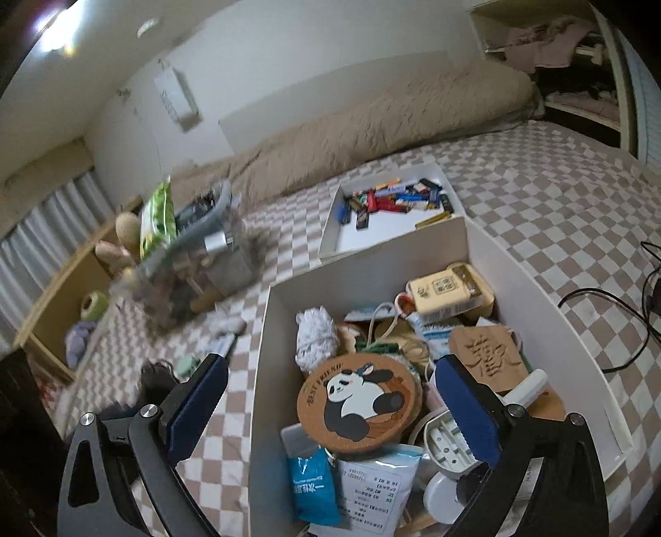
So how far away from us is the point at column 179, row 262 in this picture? 483 millimeters
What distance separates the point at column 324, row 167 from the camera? 827 millimeters
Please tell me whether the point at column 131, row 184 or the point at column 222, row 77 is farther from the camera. The point at column 131, row 184
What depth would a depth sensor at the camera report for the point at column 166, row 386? 106 millimeters
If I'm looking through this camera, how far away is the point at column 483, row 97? 612 millimeters
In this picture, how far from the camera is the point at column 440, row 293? 253 millimeters
